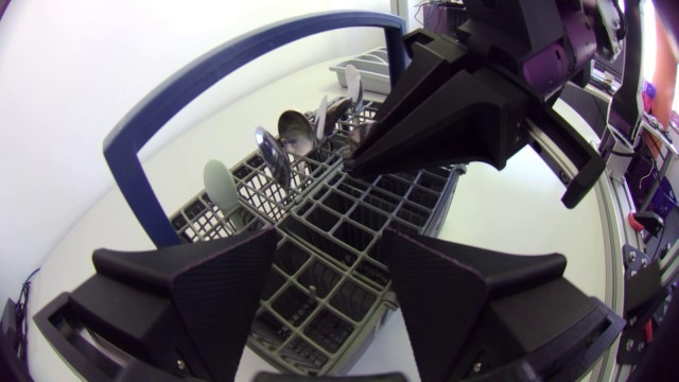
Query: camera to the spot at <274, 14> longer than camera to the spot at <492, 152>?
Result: yes
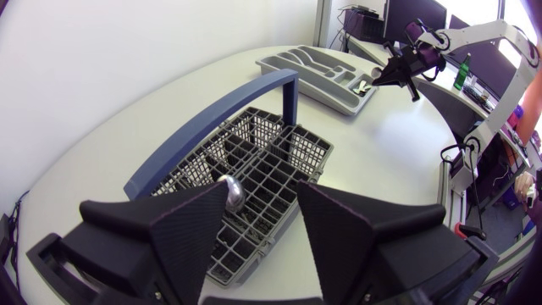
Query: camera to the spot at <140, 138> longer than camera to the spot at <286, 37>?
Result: no
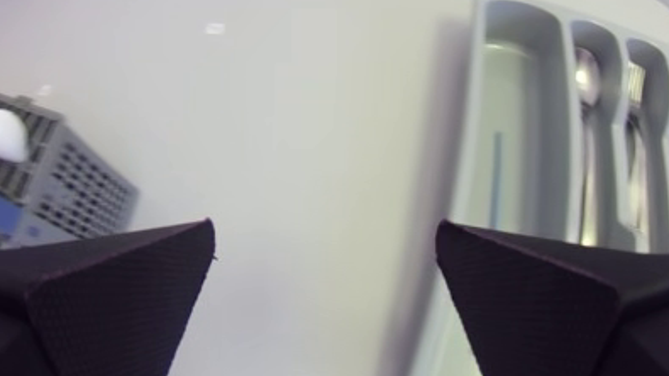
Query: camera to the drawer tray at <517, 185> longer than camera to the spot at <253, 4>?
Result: no
